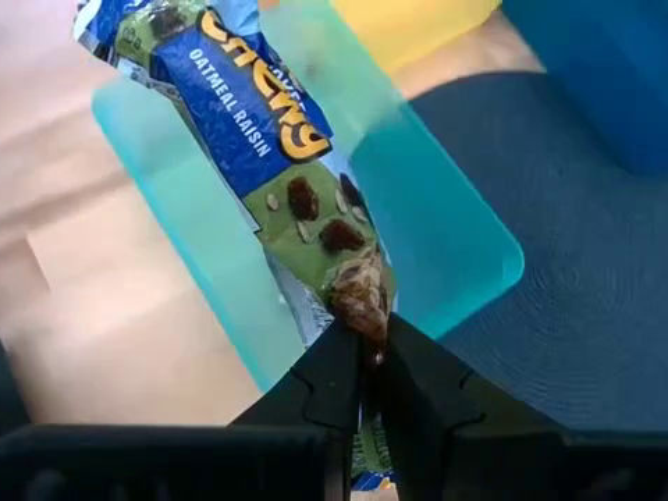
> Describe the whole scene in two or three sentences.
A black gripper holds a Chewy oatmeal raisin bar in a blue and green wrapper above a translucent teal tray. The tray sits on a light wooden surface, partly over a dark round mat. Part of a blue object and something yellow show along the top of the picture.
> From the camera, how far is point (578, 306) in inches? Number only.
14.8
> Compared to the blue-green granola bar at (276, 155), how much farther from the lens is point (74, 337) in inches? Number only.
8.2
> how much further is point (661, 265) than point (324, 344) from the cam
Answer in inches. Number only.
12.4
> Could you estimate how far point (272, 209) is from the camera in inches? Number only.
3.7
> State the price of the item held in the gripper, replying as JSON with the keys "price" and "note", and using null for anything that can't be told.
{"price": null, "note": "The price can't be told from this photo."}
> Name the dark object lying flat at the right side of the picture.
A round, dark blue-grey mat
